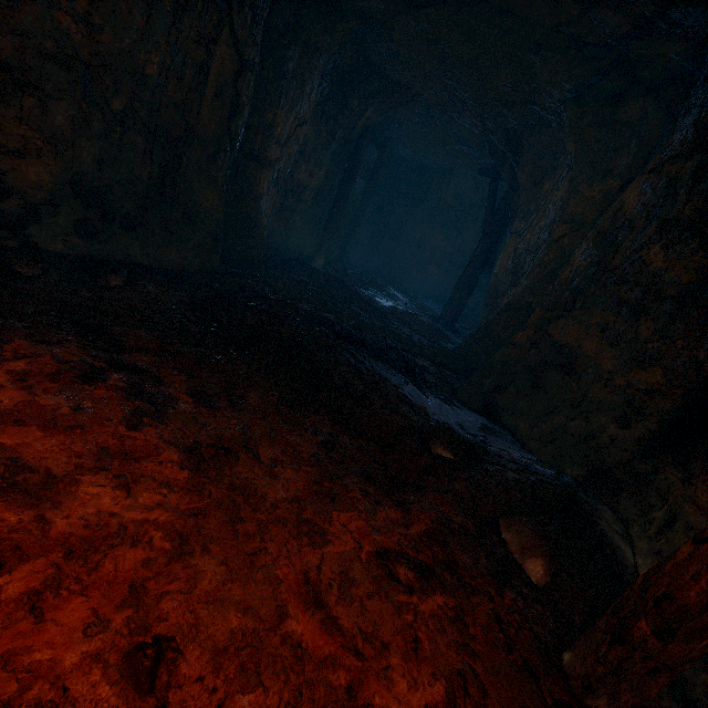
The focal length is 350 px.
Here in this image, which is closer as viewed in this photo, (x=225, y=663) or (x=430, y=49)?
(x=225, y=663)

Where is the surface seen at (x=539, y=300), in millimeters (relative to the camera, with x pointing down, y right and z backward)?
(-816, 2818, -5383)

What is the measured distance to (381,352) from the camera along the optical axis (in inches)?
198

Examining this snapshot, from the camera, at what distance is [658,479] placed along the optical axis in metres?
2.71

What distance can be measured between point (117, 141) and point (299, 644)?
15.1ft

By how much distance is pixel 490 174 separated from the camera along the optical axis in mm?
9664

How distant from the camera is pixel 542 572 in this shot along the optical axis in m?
2.18

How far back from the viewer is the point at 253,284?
5.38 meters

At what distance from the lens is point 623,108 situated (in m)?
5.04

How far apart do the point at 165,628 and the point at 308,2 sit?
7.54m

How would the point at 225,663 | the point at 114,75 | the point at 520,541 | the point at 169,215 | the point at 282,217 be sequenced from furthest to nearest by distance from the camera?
the point at 282,217 > the point at 169,215 > the point at 114,75 > the point at 520,541 > the point at 225,663

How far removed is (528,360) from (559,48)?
417 cm

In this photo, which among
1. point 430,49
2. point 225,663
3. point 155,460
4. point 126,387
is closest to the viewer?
point 225,663

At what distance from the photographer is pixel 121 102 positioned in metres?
3.51

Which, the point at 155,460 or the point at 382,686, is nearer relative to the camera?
the point at 382,686

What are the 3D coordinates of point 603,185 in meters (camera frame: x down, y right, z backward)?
(-2.41, 3.56, -5.05)

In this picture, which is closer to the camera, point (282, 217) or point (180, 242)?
point (180, 242)

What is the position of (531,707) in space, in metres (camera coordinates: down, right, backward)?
(1.33, 0.67, -1.34)

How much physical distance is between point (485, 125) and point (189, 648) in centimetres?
941

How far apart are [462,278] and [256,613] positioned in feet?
32.0

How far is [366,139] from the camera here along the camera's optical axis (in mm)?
9219

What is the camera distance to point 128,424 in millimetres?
1863

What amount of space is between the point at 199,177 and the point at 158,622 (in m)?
4.86
